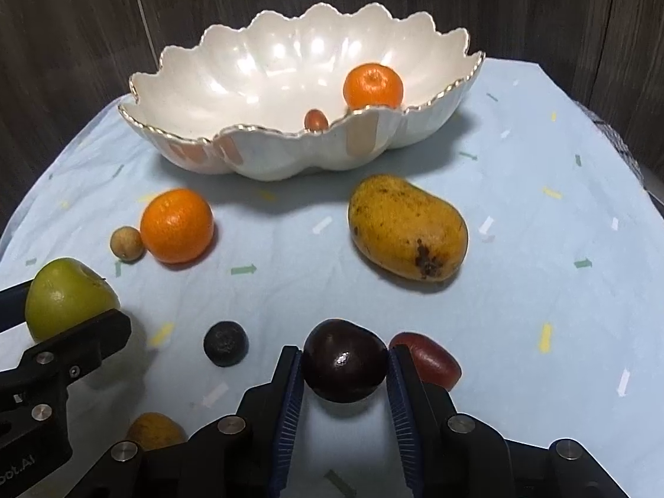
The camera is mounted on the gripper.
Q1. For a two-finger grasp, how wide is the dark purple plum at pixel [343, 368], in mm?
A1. 28 millimeters.

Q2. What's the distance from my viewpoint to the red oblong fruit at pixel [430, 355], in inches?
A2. 5.5 inches.

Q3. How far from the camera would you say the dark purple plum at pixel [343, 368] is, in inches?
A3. 4.3 inches.

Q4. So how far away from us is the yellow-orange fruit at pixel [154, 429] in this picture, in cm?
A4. 11.8 centimeters.

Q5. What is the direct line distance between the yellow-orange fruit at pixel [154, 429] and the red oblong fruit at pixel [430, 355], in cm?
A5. 11.4 centimeters.

